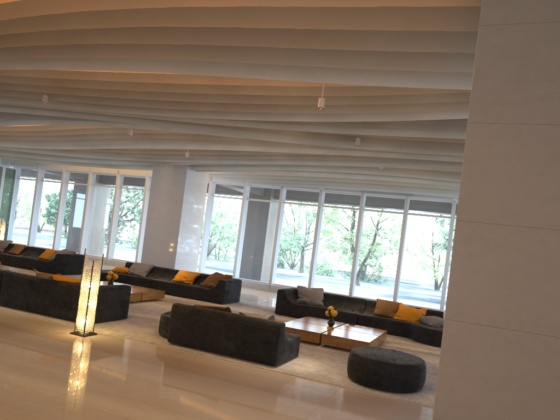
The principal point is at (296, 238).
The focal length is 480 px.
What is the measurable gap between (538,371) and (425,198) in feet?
39.9

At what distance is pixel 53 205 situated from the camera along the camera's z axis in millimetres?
19971

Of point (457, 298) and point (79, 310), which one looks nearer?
point (457, 298)

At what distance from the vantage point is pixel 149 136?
11.3 metres

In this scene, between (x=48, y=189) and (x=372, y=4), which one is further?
(x=48, y=189)

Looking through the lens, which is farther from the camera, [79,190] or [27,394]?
[79,190]

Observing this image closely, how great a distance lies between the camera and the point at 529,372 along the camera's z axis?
113 inches

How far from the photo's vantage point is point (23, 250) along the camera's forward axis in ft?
47.5

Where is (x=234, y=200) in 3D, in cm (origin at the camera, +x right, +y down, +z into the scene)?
(-220, -132, 1704)

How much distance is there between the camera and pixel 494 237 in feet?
9.77

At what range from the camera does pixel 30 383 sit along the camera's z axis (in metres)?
4.56

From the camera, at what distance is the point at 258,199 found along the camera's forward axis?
16629 mm

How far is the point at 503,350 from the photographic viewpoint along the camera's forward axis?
2.92 metres

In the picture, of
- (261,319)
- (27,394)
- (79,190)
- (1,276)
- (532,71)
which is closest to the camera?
(532,71)

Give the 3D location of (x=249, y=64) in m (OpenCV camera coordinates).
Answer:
(-0.56, -2.06, 5.76)

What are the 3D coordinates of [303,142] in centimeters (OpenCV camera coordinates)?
(13, -179, 907)

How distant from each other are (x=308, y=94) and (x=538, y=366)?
16.8 feet

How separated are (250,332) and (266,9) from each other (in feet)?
12.5

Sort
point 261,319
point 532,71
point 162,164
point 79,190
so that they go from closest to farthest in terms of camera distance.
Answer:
point 532,71 < point 261,319 < point 162,164 < point 79,190

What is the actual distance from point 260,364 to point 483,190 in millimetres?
4119

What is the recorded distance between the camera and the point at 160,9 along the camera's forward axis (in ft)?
17.1

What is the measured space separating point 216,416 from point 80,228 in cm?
1715

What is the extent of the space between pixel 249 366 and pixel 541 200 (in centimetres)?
428
